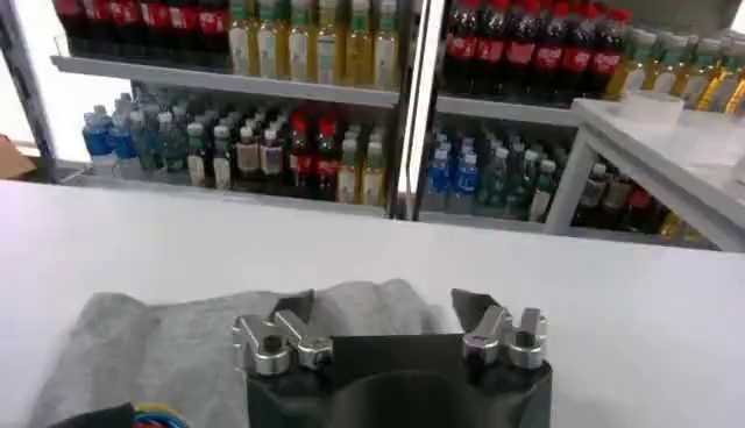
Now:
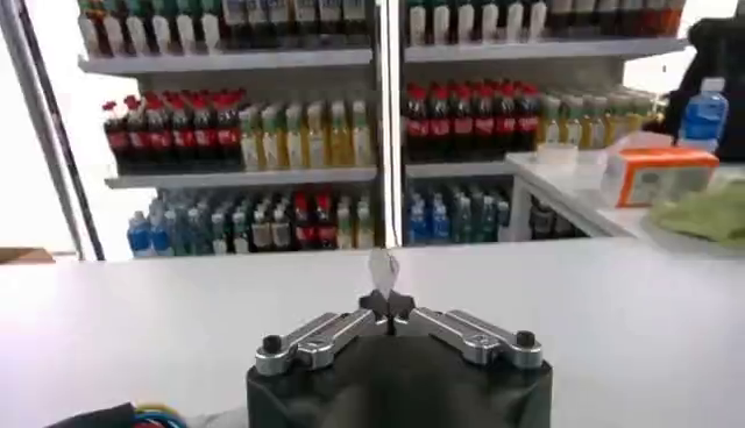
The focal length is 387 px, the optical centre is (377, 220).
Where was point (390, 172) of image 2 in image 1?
[415, 102]
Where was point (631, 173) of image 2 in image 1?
out of view
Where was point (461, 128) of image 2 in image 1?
[517, 55]
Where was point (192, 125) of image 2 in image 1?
[167, 0]
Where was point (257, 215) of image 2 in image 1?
[244, 132]
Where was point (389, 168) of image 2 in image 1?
[414, 95]
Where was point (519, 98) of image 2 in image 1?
[603, 25]
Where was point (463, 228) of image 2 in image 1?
[493, 185]
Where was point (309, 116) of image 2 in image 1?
[321, 9]
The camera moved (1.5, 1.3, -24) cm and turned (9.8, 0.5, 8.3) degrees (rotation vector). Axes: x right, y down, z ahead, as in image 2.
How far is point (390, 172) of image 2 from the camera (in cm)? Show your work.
Same point in image 1: (415, 102)
Lens distortion: small
Corrected for the turn = (415, 102) rotated by (-9.8, -0.5, -8.3) degrees = (398, 167)
Shift in x = 398 − 390 = 8 px, too small to triangulate
Depth by eye ≈ 115.4 cm
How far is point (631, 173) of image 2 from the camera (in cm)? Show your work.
Same point in image 1: out of view, so can't triangulate
Depth by eye ≈ 65.5 cm
